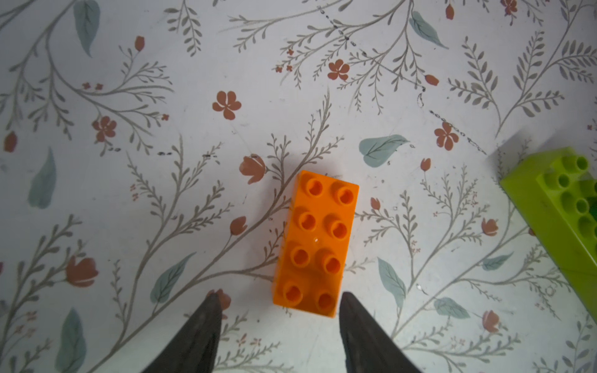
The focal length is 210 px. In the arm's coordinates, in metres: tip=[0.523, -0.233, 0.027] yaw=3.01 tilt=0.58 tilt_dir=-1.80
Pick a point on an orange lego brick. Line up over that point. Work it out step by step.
Orange lego brick: pixel (318, 242)
Going straight down, the gripper lands at: (284, 301)
Error right in the image: about 0.017 m
Error up in the image: about 0.024 m
Image right, in the arm's axes = (cos(yaw), sin(yaw)) = (cos(3.01), sin(3.01)) = (-0.991, 0.131)
Image up, in the arm's axes = (-sin(yaw), cos(yaw)) = (-0.131, -0.991)
Move = error right * image right + error up * image up = 0.017 * (-0.991, 0.131) + 0.024 * (-0.131, -0.991) = (-0.020, -0.022) m
New position = tip + move = (0.523, -0.233) + (-0.020, -0.022) = (0.503, -0.255) m
Length of the move = sqrt((-0.020)^2 + (-0.022)^2) = 0.030 m
Already lined up (within 0.02 m)? 0.030 >= 0.02, so no
